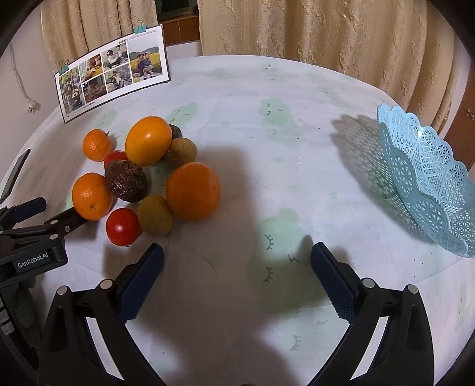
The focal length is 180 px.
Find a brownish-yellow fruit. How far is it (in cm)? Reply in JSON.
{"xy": [182, 152], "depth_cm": 14.7}
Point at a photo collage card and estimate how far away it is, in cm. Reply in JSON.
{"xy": [131, 63], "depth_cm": 26.4}
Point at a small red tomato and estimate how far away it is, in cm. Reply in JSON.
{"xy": [122, 225], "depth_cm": 10.3}
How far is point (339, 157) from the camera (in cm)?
16.5
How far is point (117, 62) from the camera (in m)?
0.25
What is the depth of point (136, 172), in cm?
12.6
